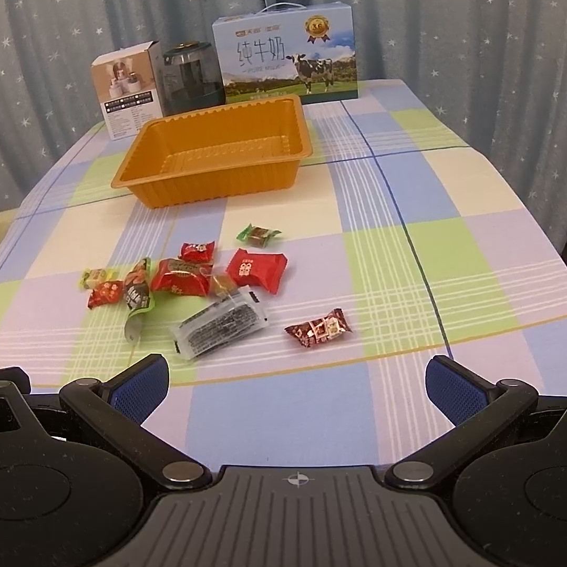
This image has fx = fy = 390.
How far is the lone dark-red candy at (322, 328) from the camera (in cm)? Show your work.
Real size ≈ 4.7 cm
Opposite edges: (294, 339), (346, 320)
Size in the image = √((346 − 294)² + (339 − 320)²) = 55 px
Distance from the camera = focal length × real size / size in the image = 390 × 4.7 / 55 = 33.3 cm
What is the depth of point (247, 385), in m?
0.31
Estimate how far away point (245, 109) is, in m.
0.61
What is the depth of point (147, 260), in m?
0.42
